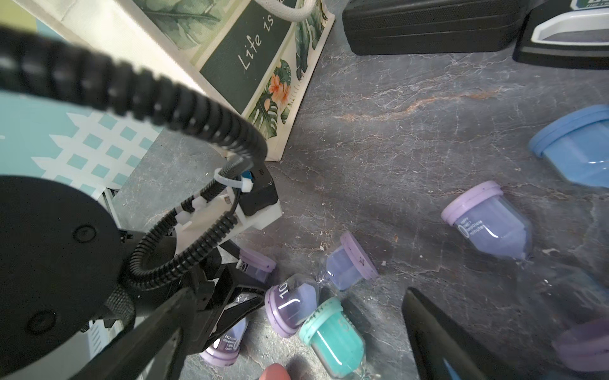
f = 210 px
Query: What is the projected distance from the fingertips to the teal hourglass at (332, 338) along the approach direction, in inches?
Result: 1.4in.
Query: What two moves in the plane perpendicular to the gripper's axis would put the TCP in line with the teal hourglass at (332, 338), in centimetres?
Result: 2.5cm to the right, 8.6cm down.
